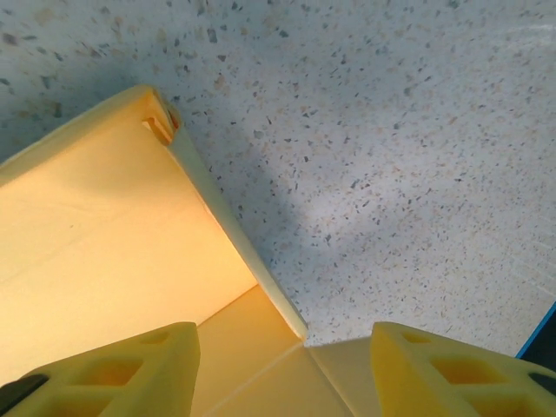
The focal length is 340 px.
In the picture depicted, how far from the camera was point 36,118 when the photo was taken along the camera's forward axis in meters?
0.104

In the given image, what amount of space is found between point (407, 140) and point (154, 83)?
5.14 inches

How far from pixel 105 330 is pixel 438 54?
20.2 centimetres

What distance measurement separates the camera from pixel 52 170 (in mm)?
111

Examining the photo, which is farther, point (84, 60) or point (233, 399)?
point (233, 399)

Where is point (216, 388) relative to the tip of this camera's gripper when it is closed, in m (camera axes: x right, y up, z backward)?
(-0.027, -0.039, -0.047)

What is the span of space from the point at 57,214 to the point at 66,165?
0.018 meters

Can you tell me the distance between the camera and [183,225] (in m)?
0.141

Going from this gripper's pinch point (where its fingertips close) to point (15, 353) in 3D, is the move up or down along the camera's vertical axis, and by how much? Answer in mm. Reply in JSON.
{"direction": "down", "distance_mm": 20}

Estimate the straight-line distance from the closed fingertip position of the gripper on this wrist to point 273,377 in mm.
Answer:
54

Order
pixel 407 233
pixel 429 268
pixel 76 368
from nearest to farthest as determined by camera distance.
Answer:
pixel 76 368 → pixel 407 233 → pixel 429 268

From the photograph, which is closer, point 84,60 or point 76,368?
point 76,368

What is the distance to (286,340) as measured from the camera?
0.477 feet

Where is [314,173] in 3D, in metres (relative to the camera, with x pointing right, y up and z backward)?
(0.017, 0.018, -0.162)

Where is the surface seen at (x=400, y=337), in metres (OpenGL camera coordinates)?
(0.028, -0.029, -0.078)

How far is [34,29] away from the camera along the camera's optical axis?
0.315 ft

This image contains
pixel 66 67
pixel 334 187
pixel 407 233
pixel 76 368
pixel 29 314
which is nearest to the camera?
pixel 76 368

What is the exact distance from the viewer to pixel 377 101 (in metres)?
0.163

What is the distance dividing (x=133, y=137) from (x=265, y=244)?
7.7cm

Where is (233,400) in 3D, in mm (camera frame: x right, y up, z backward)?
(-18, -75, -135)

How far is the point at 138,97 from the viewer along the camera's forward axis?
0.360ft

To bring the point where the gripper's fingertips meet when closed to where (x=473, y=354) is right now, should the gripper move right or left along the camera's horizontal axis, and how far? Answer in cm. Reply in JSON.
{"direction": "right", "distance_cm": 3.9}

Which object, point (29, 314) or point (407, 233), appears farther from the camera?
point (407, 233)

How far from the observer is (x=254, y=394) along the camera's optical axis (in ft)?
0.439

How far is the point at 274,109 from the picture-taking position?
14.0 centimetres

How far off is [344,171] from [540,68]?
155mm
